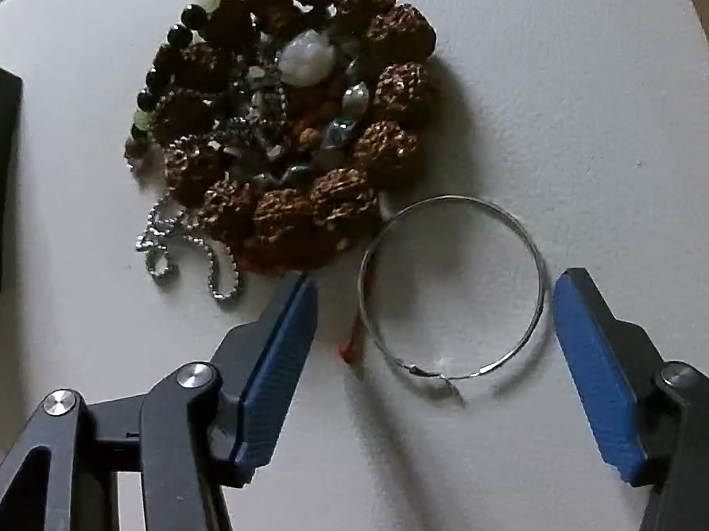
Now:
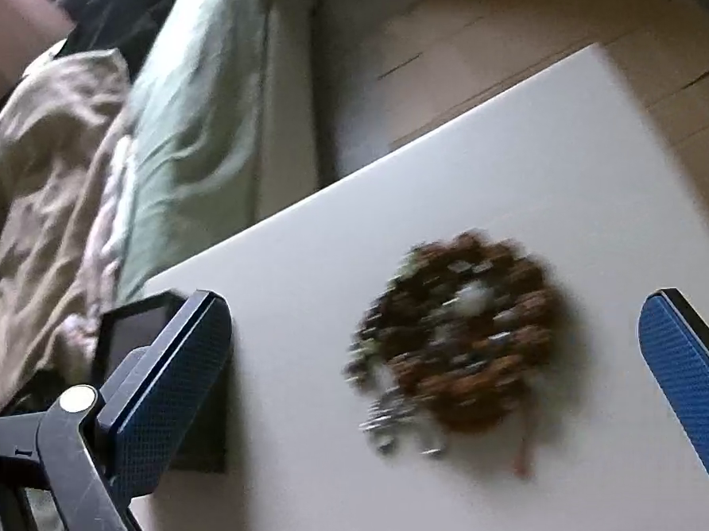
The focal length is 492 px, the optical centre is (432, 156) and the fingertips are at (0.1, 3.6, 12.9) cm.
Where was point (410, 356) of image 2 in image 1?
[196, 142]
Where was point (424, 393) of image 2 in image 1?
[213, 206]
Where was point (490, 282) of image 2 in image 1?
[341, 37]
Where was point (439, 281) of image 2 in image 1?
[266, 25]
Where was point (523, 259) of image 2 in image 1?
[395, 10]
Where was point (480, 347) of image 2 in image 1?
[309, 140]
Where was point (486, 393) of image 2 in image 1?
[305, 224]
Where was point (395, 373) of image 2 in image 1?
[169, 167]
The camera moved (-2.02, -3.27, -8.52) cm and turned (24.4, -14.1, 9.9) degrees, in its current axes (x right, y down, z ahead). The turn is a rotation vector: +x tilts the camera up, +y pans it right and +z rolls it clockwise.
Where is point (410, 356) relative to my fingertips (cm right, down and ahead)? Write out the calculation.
Same point in image 1: (196, 142)
Lens distortion: too large to triangulate
Depth by eye ~ 22.0 cm
Right of the camera ~ -1.0 cm
Down from the camera ~ 9.5 cm
Offset = (right, down, depth) - fingertips = (-1.0, 9.5, 22.0) - (0.1, 3.6, 12.9) = (-1.1, 5.9, 9.1) cm
Between the fingers? no
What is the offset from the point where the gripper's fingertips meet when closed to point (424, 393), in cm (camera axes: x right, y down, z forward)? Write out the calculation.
Same point in image 1: (213, 206)
Lens distortion: too large to triangulate
Depth by eye ~ 20.2 cm
Right of the camera ~ -0.4 cm
Down from the camera ~ 10.6 cm
Offset = (right, down, depth) - fingertips = (-0.4, 10.6, 20.2) - (0.1, 3.6, 12.9) = (-0.5, 7.0, 7.3) cm
Between the fingers? no
